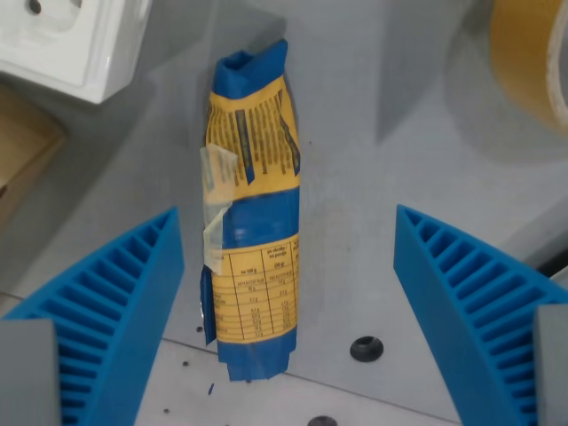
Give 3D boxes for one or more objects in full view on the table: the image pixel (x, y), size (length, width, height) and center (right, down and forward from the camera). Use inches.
1. blue and yellow wrapper: [249, 298], [5.8, 1.7, 1.4], [-0.5, 0.2, 9.2] in

